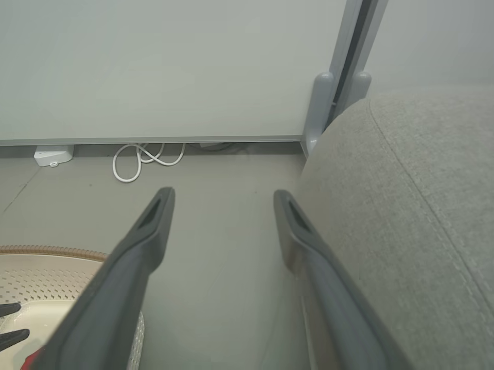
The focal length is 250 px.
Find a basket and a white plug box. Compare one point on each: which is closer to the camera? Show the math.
Basket: at (16, 251), depth ~ 33.8 cm
White plug box: at (52, 154), depth ~ 68.6 cm
Depths: 33.8 < 68.6
Closer to the camera: basket
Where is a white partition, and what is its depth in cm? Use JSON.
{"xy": [129, 66], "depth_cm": 51.8}
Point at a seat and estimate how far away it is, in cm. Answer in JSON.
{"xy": [438, 205], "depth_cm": 15.8}
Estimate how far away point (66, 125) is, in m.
0.623
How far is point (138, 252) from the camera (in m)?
0.075
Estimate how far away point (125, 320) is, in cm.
6.5
